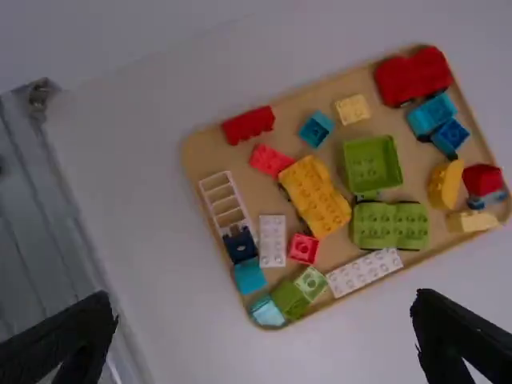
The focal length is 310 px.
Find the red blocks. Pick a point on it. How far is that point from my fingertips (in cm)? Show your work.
Where the fingertips would meet: at (264, 308), depth ≈ 9.5 cm
Red blocks: at (271, 160), depth ≈ 39.6 cm
Forward = object depth - fingertip depth = 39.6 - 9.5 = 30.1 cm
Right of the fingertips ≈ 1.0 cm
Down from the fingertips ≈ -7.8 cm
Distance = √(forward² + right² + down²) = √(30.1² + 1.0² + (-7.8)²) = 31.1 cm
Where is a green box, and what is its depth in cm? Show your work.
Position in the image: (372, 164)
Opposite edges: (366, 137), (377, 192)
Size in pixels = √((377 - 366)² + (192 - 137)²) = 56 px
True size ≈ 6.7 cm
Depth = focal length · true size / size in pixels = 310 · 6.7 / 56 = 37.1 cm
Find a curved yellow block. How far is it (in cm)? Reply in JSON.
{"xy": [446, 184], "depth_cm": 38.3}
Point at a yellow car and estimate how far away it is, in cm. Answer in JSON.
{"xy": [316, 196], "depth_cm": 38.2}
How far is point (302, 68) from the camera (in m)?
0.423
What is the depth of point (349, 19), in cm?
43.3
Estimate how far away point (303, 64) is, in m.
0.423
